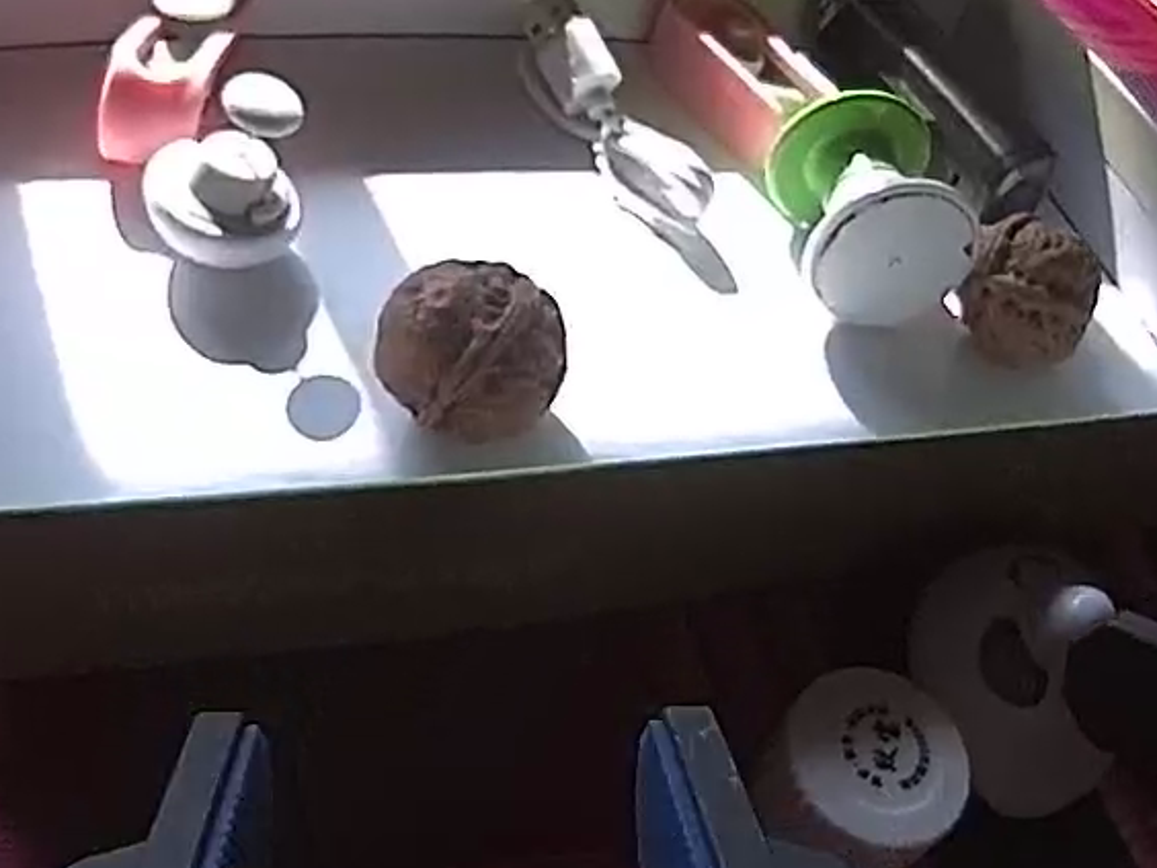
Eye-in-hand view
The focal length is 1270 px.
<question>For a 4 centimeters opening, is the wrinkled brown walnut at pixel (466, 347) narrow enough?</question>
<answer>yes</answer>
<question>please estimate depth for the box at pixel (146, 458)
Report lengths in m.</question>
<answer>0.181 meters</answer>
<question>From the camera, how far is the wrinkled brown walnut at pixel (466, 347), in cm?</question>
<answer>17.6 centimeters</answer>
